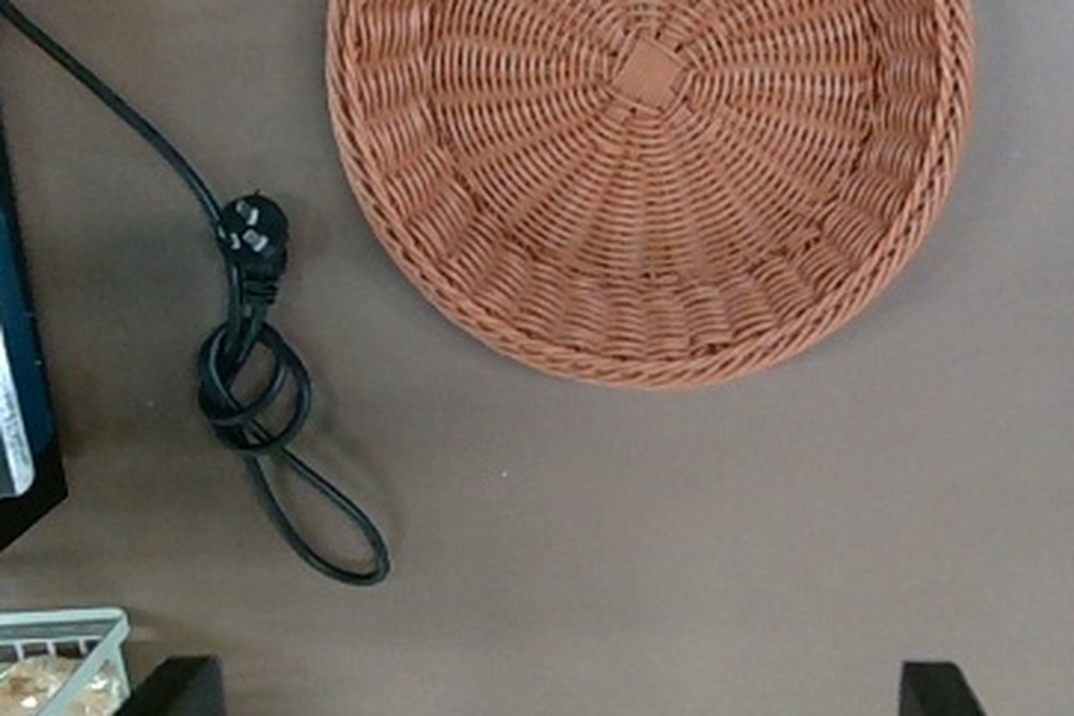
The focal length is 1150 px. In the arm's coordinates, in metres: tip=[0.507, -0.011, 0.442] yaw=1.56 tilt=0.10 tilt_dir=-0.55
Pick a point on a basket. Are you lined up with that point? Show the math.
Basket: pixel (652, 22)
Spot straight below the gripper: (671, 201)
Offset right in the image ≈ -0.008 m
Offset up in the image ≈ 0.087 m
Image right, in the arm's axes = (cos(yaw), sin(yaw)) = (cos(1.56), sin(1.56)) = (0.011, 1.000)
Image up, in the arm's axes = (-sin(yaw), cos(yaw)) = (-1.000, 0.011)
Move = offset right × image right + offset up × image up = -0.008 × (0.011, 1.000) + 0.087 × (-1.000, 0.011) = (-0.087, -0.007) m
New position = tip + move = (0.507, -0.011) + (-0.087, -0.007) = (0.420, -0.018) m
Length of the move = √((-0.087)² + (-0.007)²) = 0.087 m
Lined up (within 0.02 m)? 0.087 ≥ 0.02, so no
